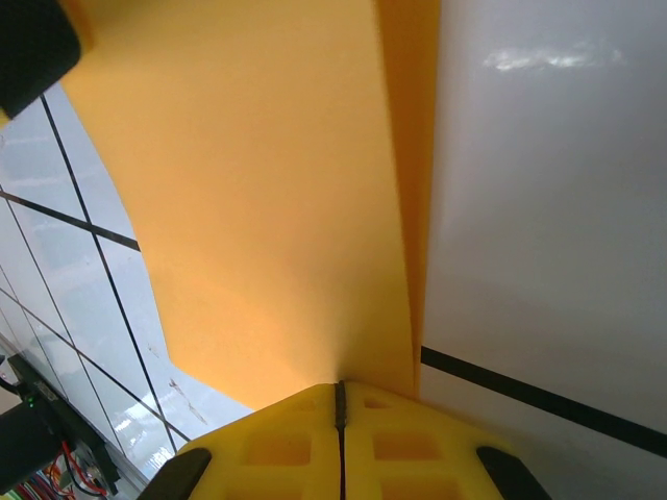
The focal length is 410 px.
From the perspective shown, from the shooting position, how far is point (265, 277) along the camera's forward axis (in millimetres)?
94

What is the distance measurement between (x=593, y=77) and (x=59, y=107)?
0.14 m

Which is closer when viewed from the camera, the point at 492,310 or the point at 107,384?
the point at 492,310

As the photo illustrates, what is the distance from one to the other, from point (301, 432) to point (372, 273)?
0.098ft

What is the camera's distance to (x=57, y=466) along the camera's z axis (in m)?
0.39

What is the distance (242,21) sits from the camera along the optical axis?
2.60 inches

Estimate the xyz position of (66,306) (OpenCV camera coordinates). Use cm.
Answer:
(-14.8, 2.9, 22.6)

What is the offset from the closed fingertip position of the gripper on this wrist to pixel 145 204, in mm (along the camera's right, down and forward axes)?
(-55, -48, 22)

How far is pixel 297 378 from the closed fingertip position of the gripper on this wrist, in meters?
0.02

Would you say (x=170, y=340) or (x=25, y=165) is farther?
(x=25, y=165)

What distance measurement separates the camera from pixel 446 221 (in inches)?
2.39

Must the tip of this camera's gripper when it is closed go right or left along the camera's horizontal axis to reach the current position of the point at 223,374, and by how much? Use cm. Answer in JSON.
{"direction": "left", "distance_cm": 3.7}

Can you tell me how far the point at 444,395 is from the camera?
0.248 ft

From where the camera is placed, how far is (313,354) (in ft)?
0.31

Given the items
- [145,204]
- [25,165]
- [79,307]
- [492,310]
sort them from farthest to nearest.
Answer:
[79,307] > [25,165] > [145,204] > [492,310]

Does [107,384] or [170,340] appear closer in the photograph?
[170,340]

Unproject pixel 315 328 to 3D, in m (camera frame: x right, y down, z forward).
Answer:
(-0.004, 0.016, 0.090)

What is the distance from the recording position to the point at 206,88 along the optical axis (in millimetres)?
79

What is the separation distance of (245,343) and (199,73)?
68 millimetres

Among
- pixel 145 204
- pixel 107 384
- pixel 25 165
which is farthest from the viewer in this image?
pixel 107 384

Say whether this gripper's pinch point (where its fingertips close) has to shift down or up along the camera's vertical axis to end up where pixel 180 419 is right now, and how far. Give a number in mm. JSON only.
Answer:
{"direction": "down", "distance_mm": 38}

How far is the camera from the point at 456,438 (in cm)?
6.5

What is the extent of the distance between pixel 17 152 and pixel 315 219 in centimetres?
16.3

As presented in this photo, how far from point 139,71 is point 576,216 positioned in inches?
3.57

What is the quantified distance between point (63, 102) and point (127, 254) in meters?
0.05

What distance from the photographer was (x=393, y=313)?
0.07 metres

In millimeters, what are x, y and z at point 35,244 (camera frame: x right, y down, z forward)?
(-154, -5, 211)
